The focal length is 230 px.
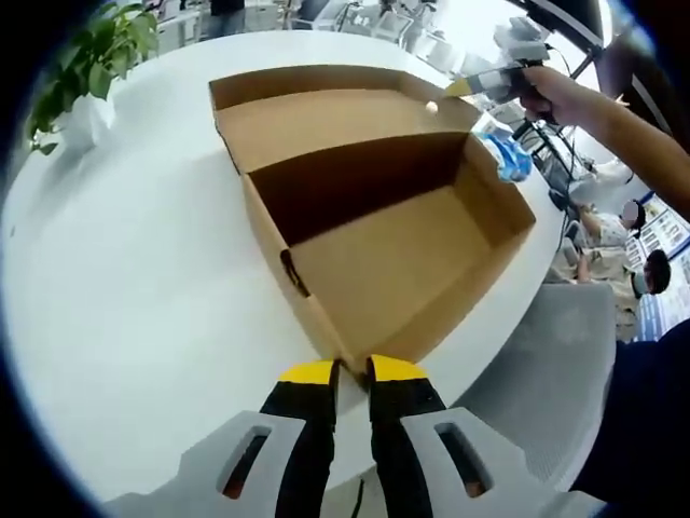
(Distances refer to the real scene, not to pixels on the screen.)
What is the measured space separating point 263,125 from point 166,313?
19.4 cm

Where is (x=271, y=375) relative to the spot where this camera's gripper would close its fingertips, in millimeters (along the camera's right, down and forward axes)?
(-67, 49, 40)

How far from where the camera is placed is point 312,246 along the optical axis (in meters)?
0.22

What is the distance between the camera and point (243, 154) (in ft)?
0.46

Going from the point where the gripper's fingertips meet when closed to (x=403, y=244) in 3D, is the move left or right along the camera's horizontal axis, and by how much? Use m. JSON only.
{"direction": "right", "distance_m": 0.058}

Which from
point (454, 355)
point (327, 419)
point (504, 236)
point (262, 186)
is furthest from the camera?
point (504, 236)

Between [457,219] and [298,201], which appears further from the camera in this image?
[457,219]

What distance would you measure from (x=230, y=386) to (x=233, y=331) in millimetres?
50

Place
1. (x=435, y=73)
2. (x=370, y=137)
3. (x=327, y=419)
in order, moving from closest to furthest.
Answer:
(x=327, y=419)
(x=370, y=137)
(x=435, y=73)

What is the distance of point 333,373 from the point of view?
90 mm

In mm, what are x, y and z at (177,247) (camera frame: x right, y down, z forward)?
(-177, -9, 178)

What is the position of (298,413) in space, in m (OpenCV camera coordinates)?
(-0.019, 0.052, 0.061)

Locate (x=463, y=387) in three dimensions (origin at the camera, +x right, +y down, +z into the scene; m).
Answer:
(0.123, 0.148, 0.204)

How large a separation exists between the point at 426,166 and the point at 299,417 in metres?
0.29

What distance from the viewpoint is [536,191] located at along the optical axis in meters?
0.47

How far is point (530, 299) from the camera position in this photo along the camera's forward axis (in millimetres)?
293

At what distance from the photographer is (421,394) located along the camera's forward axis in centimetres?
7.1

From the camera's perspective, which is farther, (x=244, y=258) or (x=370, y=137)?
(x=244, y=258)

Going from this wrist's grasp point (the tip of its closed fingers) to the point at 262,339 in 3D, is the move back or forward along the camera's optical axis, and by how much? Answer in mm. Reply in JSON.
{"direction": "forward", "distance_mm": 50}

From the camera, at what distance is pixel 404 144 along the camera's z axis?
7.96 inches

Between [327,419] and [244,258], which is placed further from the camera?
[244,258]

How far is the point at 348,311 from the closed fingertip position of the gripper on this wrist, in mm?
76

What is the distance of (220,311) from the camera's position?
172mm

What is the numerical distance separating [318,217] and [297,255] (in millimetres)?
47

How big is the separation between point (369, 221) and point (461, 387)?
8.53 inches

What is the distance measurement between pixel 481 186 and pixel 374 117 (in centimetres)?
17.8

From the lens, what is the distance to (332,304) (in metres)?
0.20
